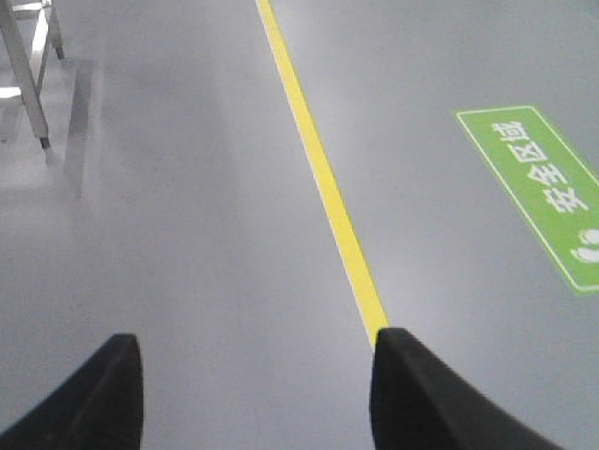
Depth check: is the surface at [110, 403] in front of the surface at [488, 82] from the camera's point of view? Return a boolean. true
between the surface at [395, 122] and the surface at [74, 25] which is further from camera the surface at [74, 25]
Say the depth of the surface at [77, 28]. 232 cm
From where this photo was taken, how far away is the surface at [535, 392]? 124 cm
what is distance of the surface at [137, 237] to the camera 151 cm
Taking depth into account, what's the distance between the surface at [74, 25] and the surface at [395, 122]? 137 cm
